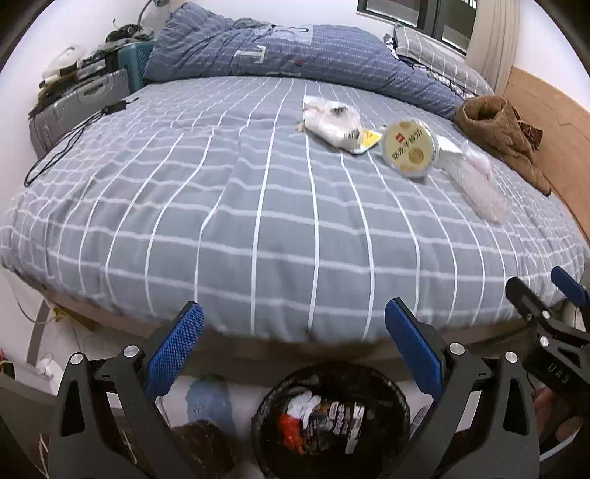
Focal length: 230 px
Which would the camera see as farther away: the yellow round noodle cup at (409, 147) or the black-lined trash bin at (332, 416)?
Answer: the black-lined trash bin
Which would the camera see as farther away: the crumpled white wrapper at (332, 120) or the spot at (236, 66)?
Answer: the spot at (236, 66)
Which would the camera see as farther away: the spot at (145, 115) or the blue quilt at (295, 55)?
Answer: the blue quilt at (295, 55)
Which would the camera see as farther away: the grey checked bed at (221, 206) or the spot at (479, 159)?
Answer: the spot at (479, 159)
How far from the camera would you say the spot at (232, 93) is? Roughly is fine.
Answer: approximately 52cm
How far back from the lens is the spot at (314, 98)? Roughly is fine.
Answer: approximately 31cm
